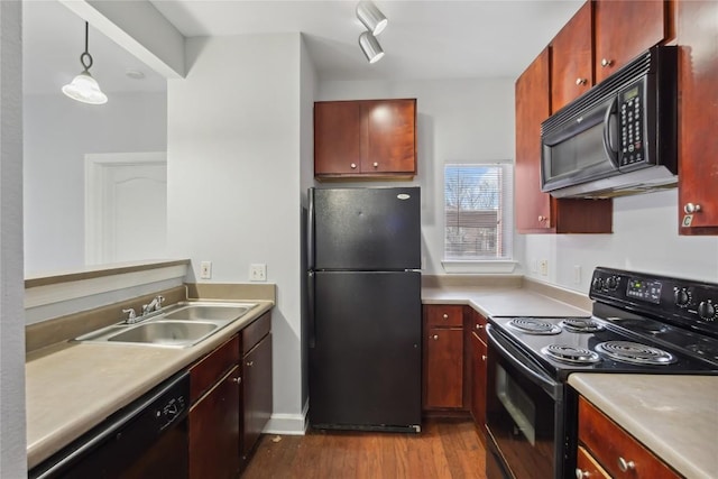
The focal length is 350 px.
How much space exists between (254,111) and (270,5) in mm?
601

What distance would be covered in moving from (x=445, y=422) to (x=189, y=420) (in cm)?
177

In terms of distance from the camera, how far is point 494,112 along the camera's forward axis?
2.89 m

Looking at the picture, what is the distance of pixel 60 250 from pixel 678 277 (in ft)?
14.0

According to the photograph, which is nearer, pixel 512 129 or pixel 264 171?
pixel 264 171

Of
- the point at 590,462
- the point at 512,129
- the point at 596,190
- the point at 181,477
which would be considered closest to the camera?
the point at 590,462

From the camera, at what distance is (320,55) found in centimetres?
251

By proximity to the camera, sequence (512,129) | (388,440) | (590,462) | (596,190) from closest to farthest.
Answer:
(590,462)
(596,190)
(388,440)
(512,129)

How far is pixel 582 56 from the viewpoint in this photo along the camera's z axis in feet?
5.10

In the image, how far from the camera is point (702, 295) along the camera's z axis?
1.24 m

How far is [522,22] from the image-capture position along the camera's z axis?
2141mm

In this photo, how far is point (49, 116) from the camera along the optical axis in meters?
3.12

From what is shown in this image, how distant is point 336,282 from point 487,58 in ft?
6.46

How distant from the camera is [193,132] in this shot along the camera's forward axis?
2.28 meters

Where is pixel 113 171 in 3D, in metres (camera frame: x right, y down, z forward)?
(-2.19, -0.61, 3.12)

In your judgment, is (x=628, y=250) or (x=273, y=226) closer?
(x=628, y=250)

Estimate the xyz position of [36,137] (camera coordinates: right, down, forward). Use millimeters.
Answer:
(-2855, -904, 3094)

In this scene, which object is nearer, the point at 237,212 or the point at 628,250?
the point at 628,250

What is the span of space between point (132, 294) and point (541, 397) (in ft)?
6.29

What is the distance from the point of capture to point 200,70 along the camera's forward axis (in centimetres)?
227

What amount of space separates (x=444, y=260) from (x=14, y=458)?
270 cm

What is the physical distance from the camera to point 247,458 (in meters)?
1.95

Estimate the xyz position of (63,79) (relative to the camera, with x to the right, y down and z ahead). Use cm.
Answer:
(-243, -132, 288)
